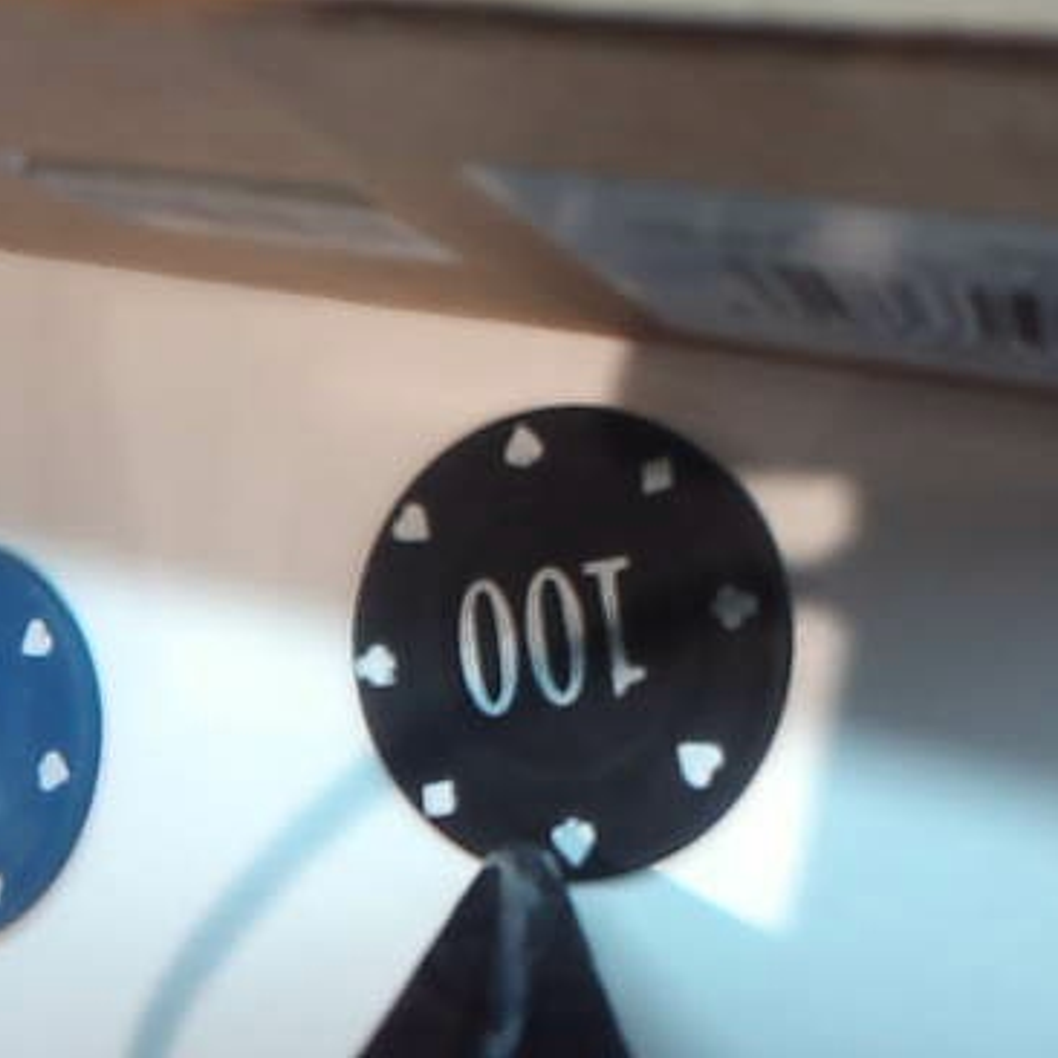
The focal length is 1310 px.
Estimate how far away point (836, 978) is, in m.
0.100
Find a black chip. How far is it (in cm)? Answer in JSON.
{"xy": [576, 602], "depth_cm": 11.0}
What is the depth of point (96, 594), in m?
0.126
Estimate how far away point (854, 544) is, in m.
0.104
